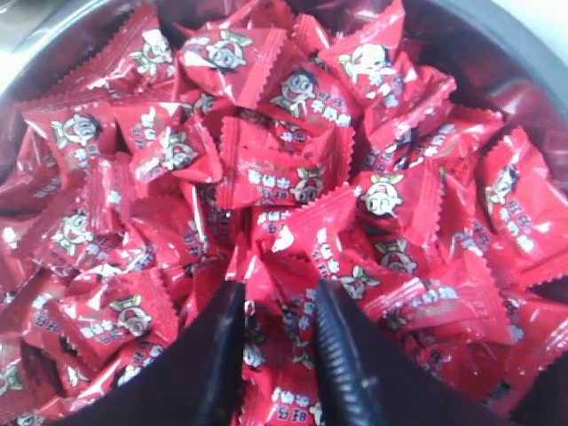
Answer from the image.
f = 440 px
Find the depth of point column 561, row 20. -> Its depth is about 15.3cm.
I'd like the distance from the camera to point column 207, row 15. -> 16.4cm or so.
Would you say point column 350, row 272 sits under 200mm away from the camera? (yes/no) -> Yes
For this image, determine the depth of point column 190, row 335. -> The camera is 8.6cm from point column 190, row 335.
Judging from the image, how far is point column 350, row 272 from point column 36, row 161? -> It comes to 12.2cm.
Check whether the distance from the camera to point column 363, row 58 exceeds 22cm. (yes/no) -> No
